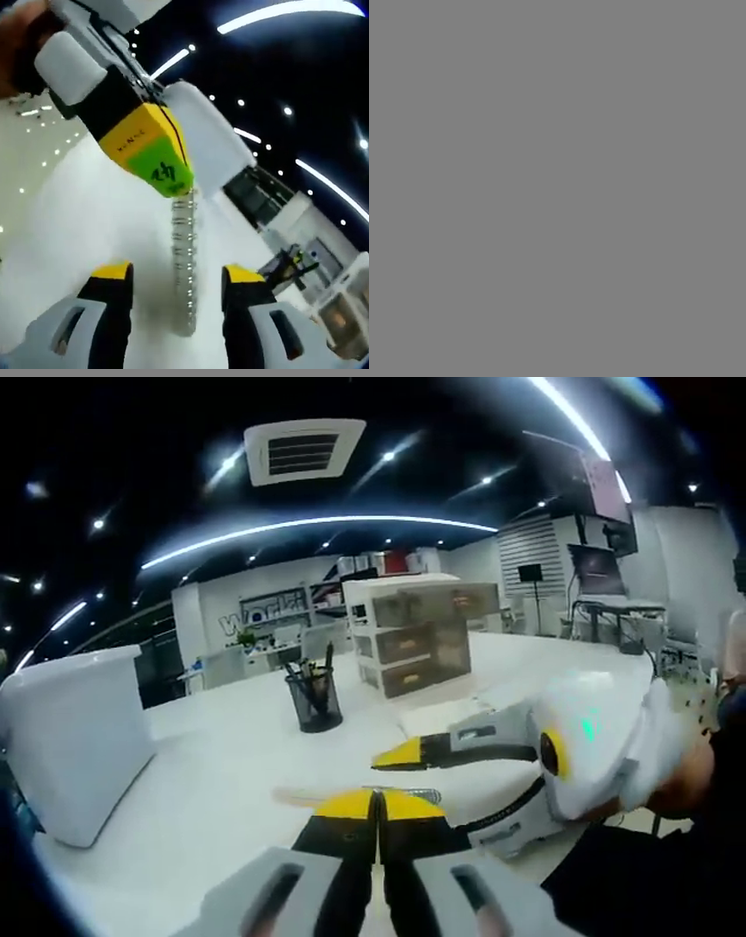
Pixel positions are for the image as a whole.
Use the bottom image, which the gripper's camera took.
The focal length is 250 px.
The nearer to the camera, of the spot at pixel (386, 741) and the spot at pixel (523, 846), is the spot at pixel (523, 846).
The white desk at pixel (221, 762) appears at a camera distance of 0.3 meters.
In this image, the depth of the spot at pixel (380, 726) is roughly 0.4 meters.
Behind the spot at pixel (527, 518), at a greater camera distance, sits the spot at pixel (393, 548), by 1.6 meters.
